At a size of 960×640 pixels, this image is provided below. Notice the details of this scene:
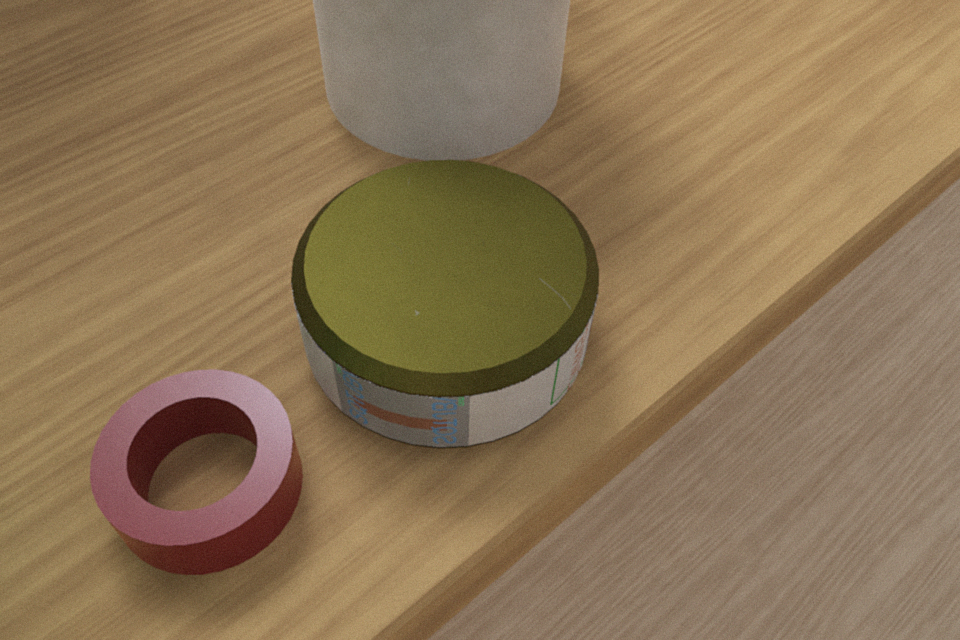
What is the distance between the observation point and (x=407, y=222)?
0.790ft

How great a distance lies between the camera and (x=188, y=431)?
0.767 feet

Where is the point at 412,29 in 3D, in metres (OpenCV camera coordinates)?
(-0.021, -0.090, 0.265)

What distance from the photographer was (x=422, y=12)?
0.852 feet

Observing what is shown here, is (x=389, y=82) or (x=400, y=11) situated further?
(x=389, y=82)

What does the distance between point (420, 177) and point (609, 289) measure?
0.231 ft

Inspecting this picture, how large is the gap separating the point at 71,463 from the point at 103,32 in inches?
7.87

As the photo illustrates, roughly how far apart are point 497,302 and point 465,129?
9.6cm

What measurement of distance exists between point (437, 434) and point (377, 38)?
130 millimetres

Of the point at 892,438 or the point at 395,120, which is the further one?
the point at 892,438

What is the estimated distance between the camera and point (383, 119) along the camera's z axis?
298mm

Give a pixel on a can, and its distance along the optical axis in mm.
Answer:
[445,302], 224 mm

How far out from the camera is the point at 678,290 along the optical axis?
0.274 metres

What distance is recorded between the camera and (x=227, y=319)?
262 mm

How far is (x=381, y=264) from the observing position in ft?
0.758

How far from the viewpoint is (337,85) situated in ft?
0.996

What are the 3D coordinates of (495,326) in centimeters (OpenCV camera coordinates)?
(0.4, 0.2, 21.9)

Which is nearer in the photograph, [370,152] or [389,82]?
[389,82]
